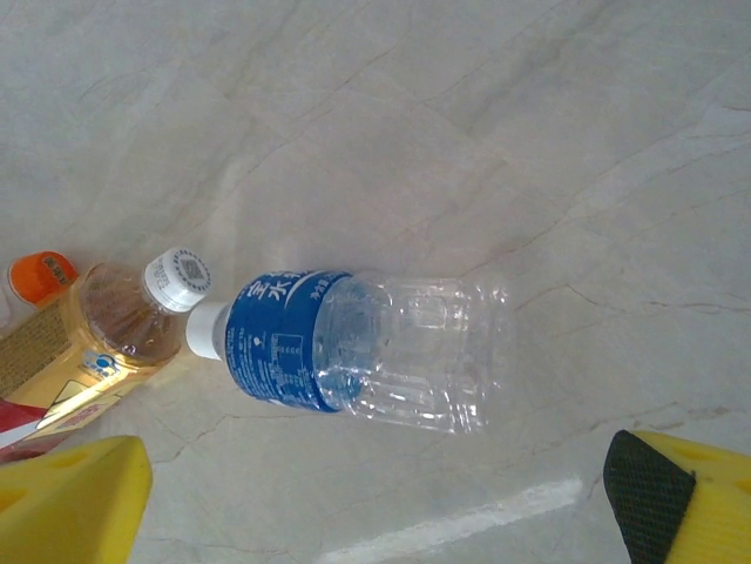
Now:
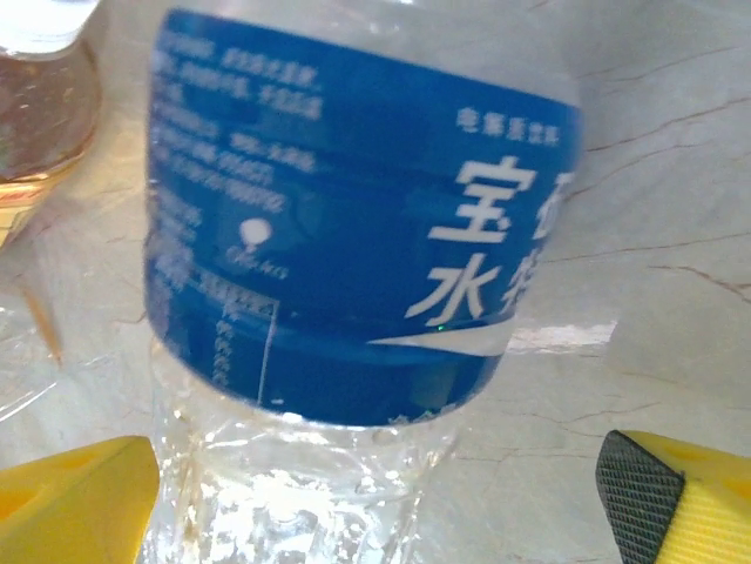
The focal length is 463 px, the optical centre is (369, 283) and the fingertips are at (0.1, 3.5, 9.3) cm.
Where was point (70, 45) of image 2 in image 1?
[184, 308]
